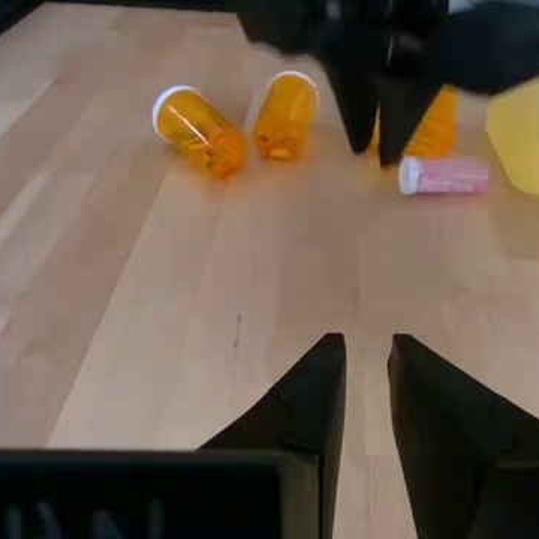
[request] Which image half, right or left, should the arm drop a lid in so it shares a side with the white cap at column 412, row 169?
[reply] right
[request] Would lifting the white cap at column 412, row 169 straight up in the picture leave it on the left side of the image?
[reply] no
